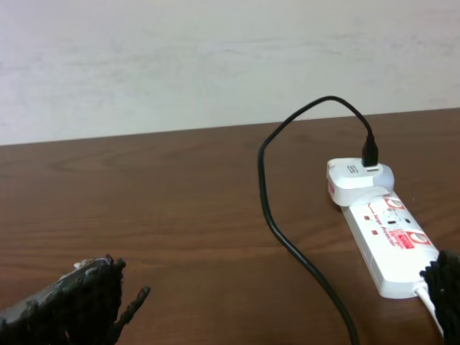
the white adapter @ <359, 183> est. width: 72 mm
